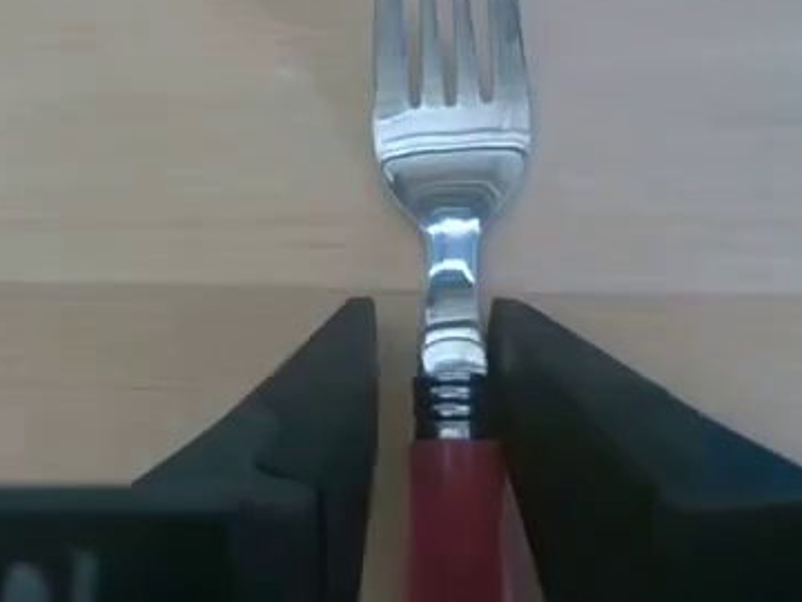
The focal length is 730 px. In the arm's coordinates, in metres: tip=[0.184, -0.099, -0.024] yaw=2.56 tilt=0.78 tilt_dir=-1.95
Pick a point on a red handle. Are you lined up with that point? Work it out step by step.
Red handle: at (437, 478)
Spot straight below the gripper: (448, 330)
Gap right in the image: about -0.001 m
Gap up in the image: about -0.021 m
Image right, in the arm's axes = (cos(yaw), sin(yaw)) = (cos(2.56), sin(2.56)) = (-0.836, 0.549)
Image up, in the arm's axes = (-sin(yaw), cos(yaw)) = (-0.549, -0.836)
Move = gap right * image right + gap up * image up = -0.001 * (-0.836, 0.549) + (-0.021) * (-0.549, -0.836) = (0.012, 0.017) m
Target = tip + move = (0.184, -0.099) + (0.012, 0.017) = (0.196, -0.082) m
Length of the move = sqrt(0.012^2 + 0.017^2) = 0.021 m
Lined up (within 0.02 m)? 0.021 >= 0.02, so no
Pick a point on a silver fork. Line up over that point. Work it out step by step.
Silver fork: at (448, 99)
Spot straight below the gripper: (448, 330)
Gap right in the image: about 0.002 m
Gap up in the image: about 0.036 m
Image right, in the arm's axes = (cos(yaw), sin(yaw)) = (cos(2.56), sin(2.56)) = (-0.836, 0.549)
Image up, in the arm's axes = (-sin(yaw), cos(yaw)) = (-0.549, -0.836)
Move = gap right * image right + gap up * image up = 0.002 * (-0.836, 0.549) + 0.036 * (-0.549, -0.836) = (-0.021, -0.029) m
Target = tip + move = (0.184, -0.099) + (-0.021, -0.029) = (0.163, -0.128) m
Length of the move = sqrt((-0.021)^2 + (-0.029)^2) = 0.036 m
Lined up before moving (within 0.02 m)? 0.036 >= 0.02, so no
